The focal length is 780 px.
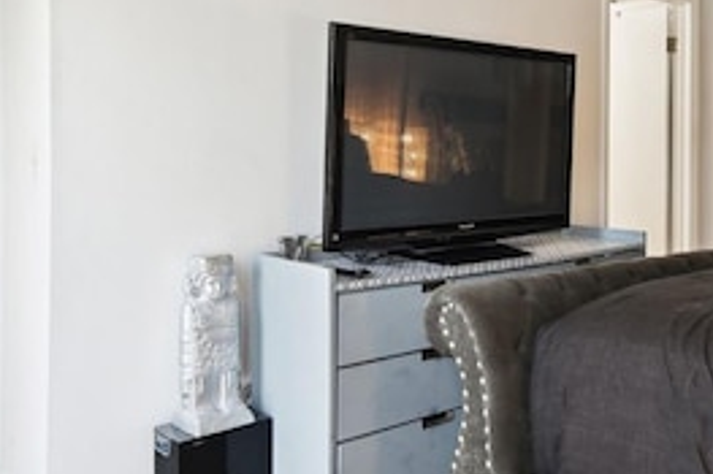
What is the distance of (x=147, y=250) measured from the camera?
8.96 ft

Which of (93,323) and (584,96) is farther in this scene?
(584,96)

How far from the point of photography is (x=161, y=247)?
109 inches

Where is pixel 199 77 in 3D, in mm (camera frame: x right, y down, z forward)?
(-522, -560, 2764)

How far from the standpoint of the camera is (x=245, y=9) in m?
2.83

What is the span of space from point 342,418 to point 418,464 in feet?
1.18

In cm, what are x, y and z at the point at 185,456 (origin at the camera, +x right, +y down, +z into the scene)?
(-50, 66, 258)

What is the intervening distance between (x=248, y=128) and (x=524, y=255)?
113 centimetres

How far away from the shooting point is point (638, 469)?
5.27 feet

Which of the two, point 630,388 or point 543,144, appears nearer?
point 630,388

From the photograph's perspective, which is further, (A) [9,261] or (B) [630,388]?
(A) [9,261]

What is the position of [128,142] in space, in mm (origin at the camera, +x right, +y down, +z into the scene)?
(-715, -319, 2658)

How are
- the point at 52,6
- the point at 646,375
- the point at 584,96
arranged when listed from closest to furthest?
the point at 646,375 → the point at 52,6 → the point at 584,96

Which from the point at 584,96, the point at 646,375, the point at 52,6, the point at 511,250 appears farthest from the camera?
the point at 584,96

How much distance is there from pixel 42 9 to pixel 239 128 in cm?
72

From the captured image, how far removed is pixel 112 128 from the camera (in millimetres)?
2627

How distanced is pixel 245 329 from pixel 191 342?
0.30 metres

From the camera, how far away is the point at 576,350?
1775mm

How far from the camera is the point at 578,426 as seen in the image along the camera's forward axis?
68.8 inches

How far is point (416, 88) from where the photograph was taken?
2918mm

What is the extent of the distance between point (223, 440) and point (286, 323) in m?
0.40

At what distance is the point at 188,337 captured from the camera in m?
2.64

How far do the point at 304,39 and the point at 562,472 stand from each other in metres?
1.87
